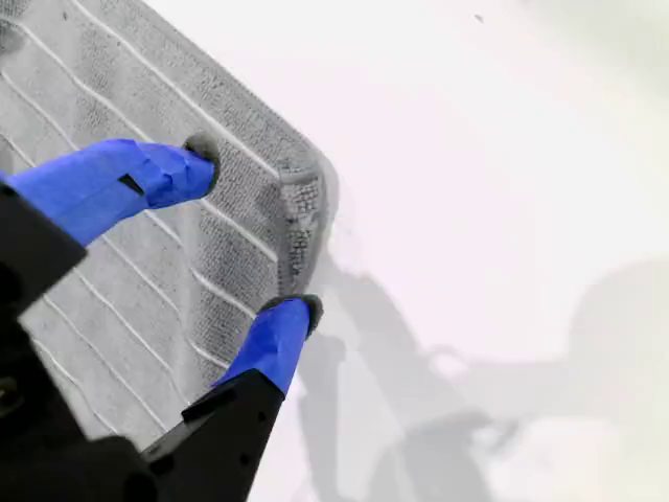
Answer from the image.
Query: Camera-to-spot at x=369, y=439 range in cm?
Result: 17.9 centimeters
Query: Now determine: the spot at x=84, y=74 or the spot at x=500, y=206, which is farther from the camera?
Result: the spot at x=84, y=74
Query: From this vantage point, how far off is the spot at x=485, y=129 in cm?
Result: 15.0 centimeters
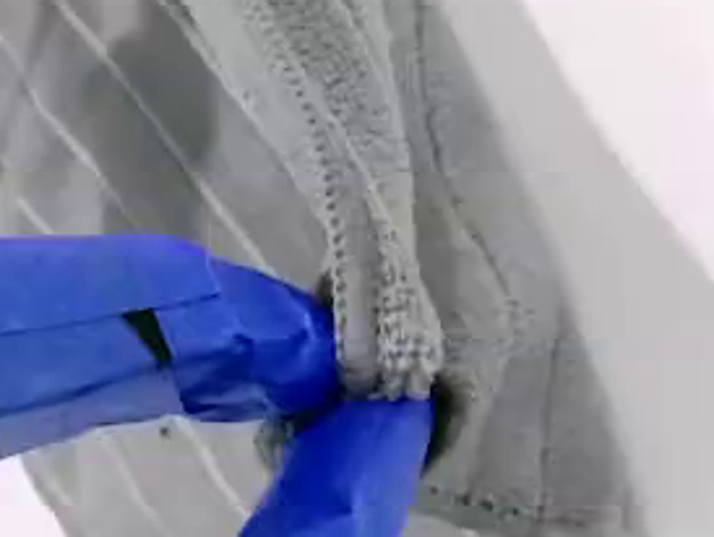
Query: Camera-to-spot at x=699, y=379 range in cm?
Result: 23.1 centimeters
Query: From this vantage point, how far off is the spot at x=637, y=301 in cm?
Result: 23.6 centimeters
